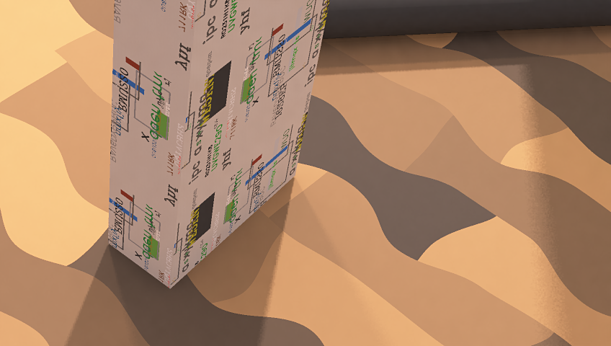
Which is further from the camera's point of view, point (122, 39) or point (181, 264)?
point (181, 264)

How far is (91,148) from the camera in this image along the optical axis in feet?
1.882

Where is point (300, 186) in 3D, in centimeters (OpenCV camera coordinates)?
(-0.2, 0.6, 57.6)

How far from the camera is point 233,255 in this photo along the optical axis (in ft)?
1.787

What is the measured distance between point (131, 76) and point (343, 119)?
173 mm

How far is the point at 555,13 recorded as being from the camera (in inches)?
25.77

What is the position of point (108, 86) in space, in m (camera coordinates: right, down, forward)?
(-0.095, -0.042, 0.601)

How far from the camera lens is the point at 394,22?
634 mm

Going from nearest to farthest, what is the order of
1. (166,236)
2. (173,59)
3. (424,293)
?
(173,59) → (166,236) → (424,293)

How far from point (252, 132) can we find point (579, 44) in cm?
23.8

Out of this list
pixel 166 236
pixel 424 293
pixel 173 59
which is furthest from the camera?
pixel 424 293

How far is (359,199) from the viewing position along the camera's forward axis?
22.66 inches

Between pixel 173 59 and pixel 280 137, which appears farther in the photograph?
pixel 280 137

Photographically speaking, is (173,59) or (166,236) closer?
(173,59)

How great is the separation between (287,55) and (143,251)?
0.104m

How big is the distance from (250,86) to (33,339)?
5.35 inches

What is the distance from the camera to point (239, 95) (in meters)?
0.477

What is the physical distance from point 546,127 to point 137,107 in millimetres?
242

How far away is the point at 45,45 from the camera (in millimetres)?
613

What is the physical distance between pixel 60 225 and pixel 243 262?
0.081 m

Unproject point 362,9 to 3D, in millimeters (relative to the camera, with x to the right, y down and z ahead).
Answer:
(28, -82, 628)

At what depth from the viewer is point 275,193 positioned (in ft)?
1.873

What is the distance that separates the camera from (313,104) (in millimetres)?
612
